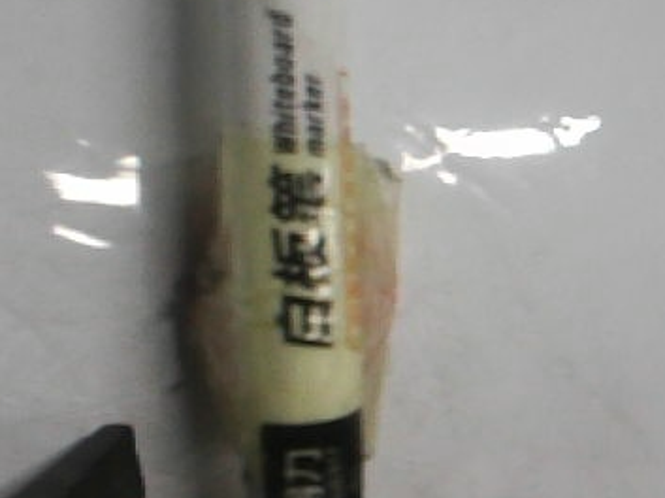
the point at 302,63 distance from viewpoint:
104mm
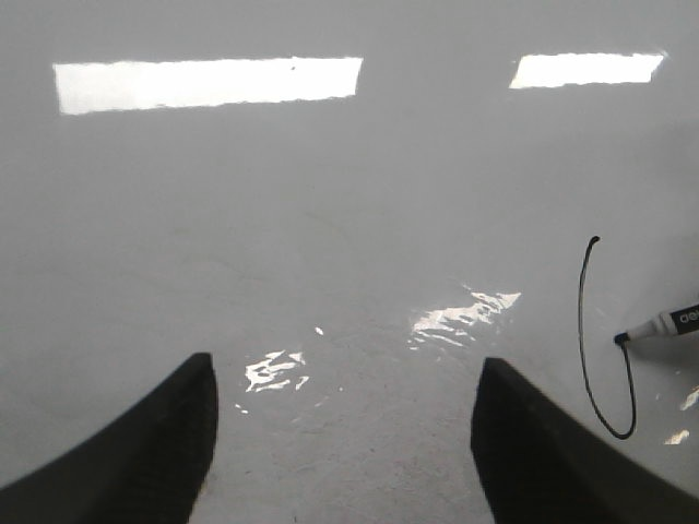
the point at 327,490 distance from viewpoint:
220mm
